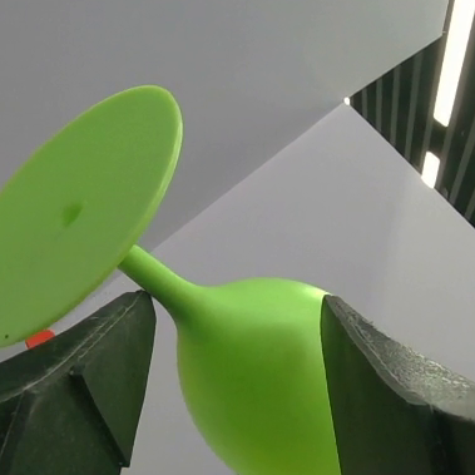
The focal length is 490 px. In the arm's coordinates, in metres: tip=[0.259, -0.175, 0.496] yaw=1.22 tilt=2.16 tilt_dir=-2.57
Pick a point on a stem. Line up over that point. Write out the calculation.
Stem: at (177, 295)
Going straight down, the gripper lands at: (219, 313)
Error right in the picture ~ -0.011 m
Error up in the picture ~ -0.010 m (measured parallel to the ground, though from here the point appears above the landing spot)
Picture right, in the arm's axes = (cos(yaw), sin(yaw)) = (cos(1.22), sin(1.22)) = (0.344, 0.939)
Picture up, in the arm's axes = (-sin(yaw), cos(yaw)) = (-0.939, 0.344)
Move = error right * picture right + error up * picture up = -0.011 * (0.344, 0.939) + (-0.010) * (-0.939, 0.344) = (0.006, -0.014) m
New position = tip + move = (0.259, -0.175) + (0.006, -0.014) = (0.265, -0.189) m
Distance to move = sqrt(0.006**2 + (-0.014)**2) = 0.015 m
Lined up before moving (within 0.02 m)? 0.015 < 0.02, so yes
